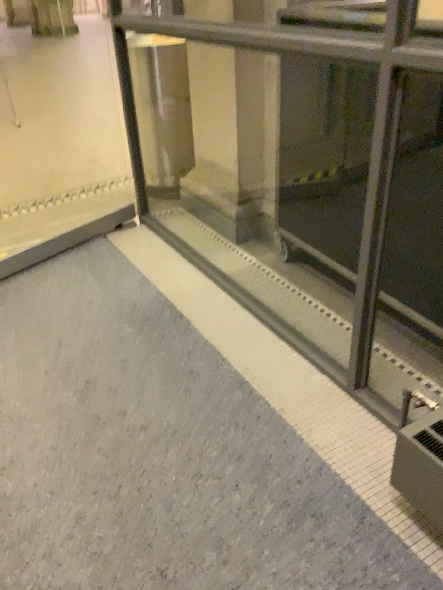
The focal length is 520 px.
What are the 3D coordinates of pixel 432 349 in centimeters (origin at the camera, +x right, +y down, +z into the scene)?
(83, 21, 204)

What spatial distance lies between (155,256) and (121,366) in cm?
91

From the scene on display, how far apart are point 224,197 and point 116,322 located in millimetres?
1152

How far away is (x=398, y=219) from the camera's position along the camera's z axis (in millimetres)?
1894

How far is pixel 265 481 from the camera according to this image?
5.12ft

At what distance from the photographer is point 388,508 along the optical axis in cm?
146

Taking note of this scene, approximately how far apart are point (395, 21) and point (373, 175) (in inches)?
15.1

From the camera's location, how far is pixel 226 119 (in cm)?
288

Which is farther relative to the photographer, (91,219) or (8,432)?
(91,219)

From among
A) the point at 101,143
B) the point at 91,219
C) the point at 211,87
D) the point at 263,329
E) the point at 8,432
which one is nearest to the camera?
the point at 8,432

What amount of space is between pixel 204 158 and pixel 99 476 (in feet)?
7.20

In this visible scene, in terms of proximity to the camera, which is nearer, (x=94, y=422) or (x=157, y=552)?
(x=157, y=552)

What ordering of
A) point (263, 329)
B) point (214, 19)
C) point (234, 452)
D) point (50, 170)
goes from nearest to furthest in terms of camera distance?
point (234, 452), point (263, 329), point (214, 19), point (50, 170)

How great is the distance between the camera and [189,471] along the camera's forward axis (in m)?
1.60

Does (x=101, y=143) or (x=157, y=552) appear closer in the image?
(x=157, y=552)

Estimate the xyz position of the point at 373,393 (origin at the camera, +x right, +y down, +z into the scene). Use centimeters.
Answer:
(54, 35, 184)

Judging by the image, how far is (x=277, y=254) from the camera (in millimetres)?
2811

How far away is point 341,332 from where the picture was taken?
215 cm

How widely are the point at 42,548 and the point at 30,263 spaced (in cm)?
173

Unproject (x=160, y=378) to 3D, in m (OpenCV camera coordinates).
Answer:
(-0.23, 0.32, 1.97)

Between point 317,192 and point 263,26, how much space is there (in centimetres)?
77

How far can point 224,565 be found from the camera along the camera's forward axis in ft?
4.45

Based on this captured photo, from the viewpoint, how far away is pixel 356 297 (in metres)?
1.75
